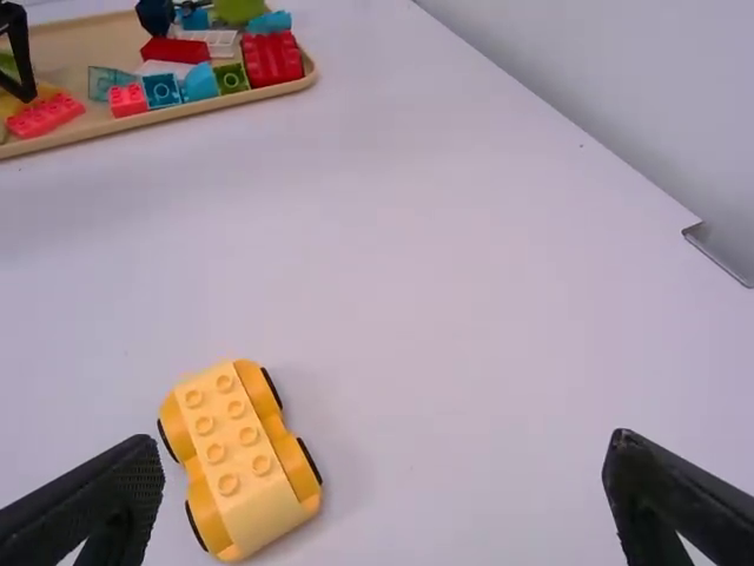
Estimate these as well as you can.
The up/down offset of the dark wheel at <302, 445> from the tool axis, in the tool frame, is 9.7 cm down.
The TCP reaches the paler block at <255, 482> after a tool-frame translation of 5.6 cm to the left, 9.5 cm down and 7.7 cm forward.
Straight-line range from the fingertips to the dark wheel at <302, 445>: 14.5 cm.
